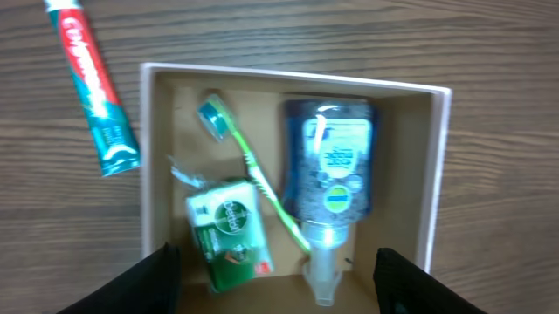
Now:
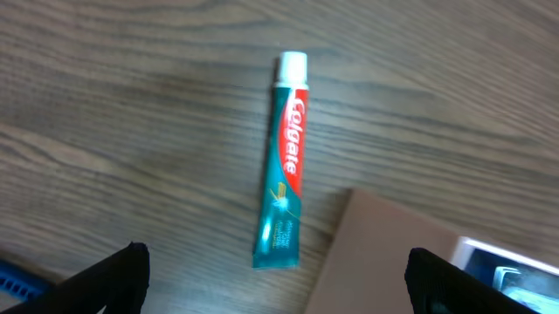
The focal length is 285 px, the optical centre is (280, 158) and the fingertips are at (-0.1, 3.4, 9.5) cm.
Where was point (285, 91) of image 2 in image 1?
[55, 13]
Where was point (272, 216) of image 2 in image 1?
[97, 127]
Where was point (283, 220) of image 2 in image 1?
[110, 127]
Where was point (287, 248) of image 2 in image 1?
[127, 151]
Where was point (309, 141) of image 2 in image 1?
[113, 57]
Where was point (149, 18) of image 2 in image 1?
out of view
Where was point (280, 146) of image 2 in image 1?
[73, 64]
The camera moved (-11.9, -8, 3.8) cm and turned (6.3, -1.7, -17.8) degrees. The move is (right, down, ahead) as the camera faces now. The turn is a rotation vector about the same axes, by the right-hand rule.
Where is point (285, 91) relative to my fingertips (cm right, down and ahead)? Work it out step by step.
Same point in image 1: (55, 13)
Lens distortion: small
With the camera's turn undone = (55, 13) rotated by (-6.3, 1.7, 17.8) degrees = (126, -2)
Disparity in x = 126 - 285 = -159 px
Pixels from centre = 126 - 280 = -154 px
Depth = (focal length * move right - pixels from centre * move ahead) / disparity = (285 * (-11.9) - (-154) * 3.8) / (-159) = (-3391.5 - (-585.2)) / (-159) = -2806.3 / (-159) = 17.6 cm
Right of the camera = (x - centre x) * depth / focal length = (285 - 280) * 17.6 / 285 = 0.3 cm
Down from the camera = (y - centre y) * depth / focal length = (91 - 158) * 17.6 / 285 = -4.1 cm
Offset = (right, down, depth) - fingertips = (0.3, -4.1, 17.6) - (-0.1, 3.4, 9.5) = (0.4, -7.5, 8.1) cm
Between the fingers? no
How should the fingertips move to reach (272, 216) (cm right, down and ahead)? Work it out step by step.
Same point in image 1: (97, 127)
Lens distortion: small
With the camera's turn undone = (97, 127) rotated by (-6.3, 1.7, 17.8) degrees = (124, 107)
Disparity in x = 124 - 272 = -148 px
Pixels from centre = 124 - 280 = -156 px
Depth = (focal length * move right - pixels from centre * move ahead) / disparity = (285 * (-11.9) - (-156) * 3.8) / (-148) = (-3391.5 - (-592.8)) / (-148) = -2798.7 / (-148) = 18.9 cm
Right of the camera = (x - centre x) * depth / focal length = (272 - 280) * 18.9 / 285 = -0.5 cm
Down from the camera = (y - centre y) * depth / focal length = (216 - 158) * 18.9 / 285 = 3.8 cm
Offset = (right, down, depth) - fingertips = (-0.5, 3.8, 18.9) - (-0.1, 3.4, 9.5) = (-0.4, 0.4, 9.4) cm
Between the fingers? no
